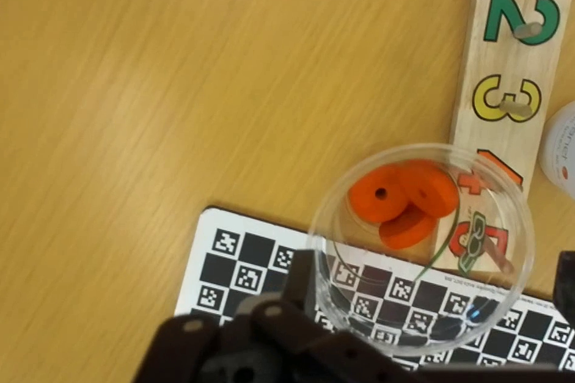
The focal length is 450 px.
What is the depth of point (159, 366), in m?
0.093
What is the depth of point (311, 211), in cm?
28.9
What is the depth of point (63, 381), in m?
0.315
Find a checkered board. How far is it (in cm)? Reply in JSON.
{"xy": [243, 248], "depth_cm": 28.5}
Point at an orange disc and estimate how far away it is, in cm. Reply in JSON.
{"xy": [376, 194], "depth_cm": 26.9}
